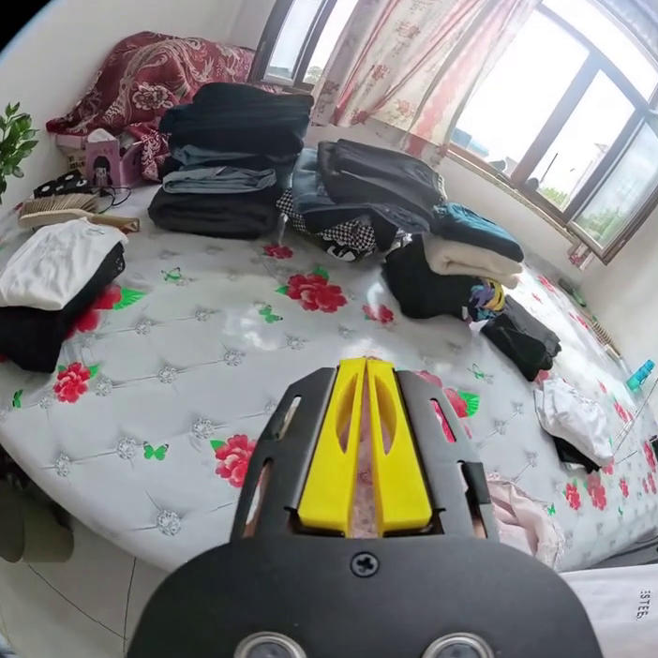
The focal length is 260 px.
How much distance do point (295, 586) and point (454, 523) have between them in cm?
4.1

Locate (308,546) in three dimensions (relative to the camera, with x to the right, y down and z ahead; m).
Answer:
(-0.006, 0.046, 0.045)

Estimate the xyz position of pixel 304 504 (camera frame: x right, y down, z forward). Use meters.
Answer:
(-0.008, 0.045, 0.059)

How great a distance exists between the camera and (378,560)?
41 mm

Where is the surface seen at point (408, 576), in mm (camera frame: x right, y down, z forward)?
(14, 50, 36)

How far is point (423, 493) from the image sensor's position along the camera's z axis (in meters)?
0.06

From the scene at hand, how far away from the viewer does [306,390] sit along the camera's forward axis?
98mm

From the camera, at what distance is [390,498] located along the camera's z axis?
0.06 metres

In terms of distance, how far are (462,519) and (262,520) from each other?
0.170 ft

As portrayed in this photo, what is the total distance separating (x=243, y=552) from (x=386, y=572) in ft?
0.10

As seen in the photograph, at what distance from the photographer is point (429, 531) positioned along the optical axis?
0.171 ft

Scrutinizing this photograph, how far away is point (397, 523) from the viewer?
0.174 ft

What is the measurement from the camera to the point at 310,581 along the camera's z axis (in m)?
0.04

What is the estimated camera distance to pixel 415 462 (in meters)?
0.07

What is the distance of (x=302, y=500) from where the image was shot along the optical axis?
0.198 feet

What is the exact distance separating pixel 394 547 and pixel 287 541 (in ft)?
0.08

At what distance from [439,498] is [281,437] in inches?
2.01
